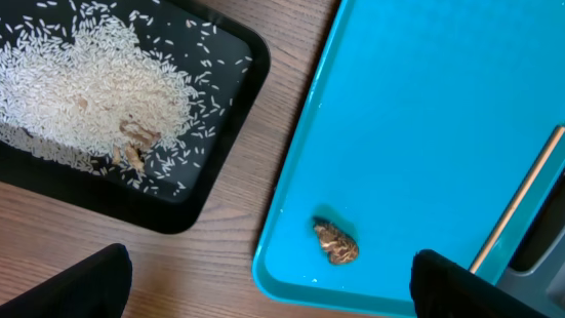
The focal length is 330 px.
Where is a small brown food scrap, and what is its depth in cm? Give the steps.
Position in the image: (338, 245)
Edges: (324, 219), (348, 262)
Span in pixels = √((348 - 324)² + (262 - 219)²) = 49 px
Real span ≈ 5.0 cm
Distance from the camera = focal length · real span / span in pixels = 330 · 5.0 / 49 = 33.7 cm
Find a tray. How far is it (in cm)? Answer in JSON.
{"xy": [450, 82], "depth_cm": 32.3}
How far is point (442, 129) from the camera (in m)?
0.339
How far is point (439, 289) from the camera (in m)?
0.080
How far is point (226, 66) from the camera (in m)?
0.285
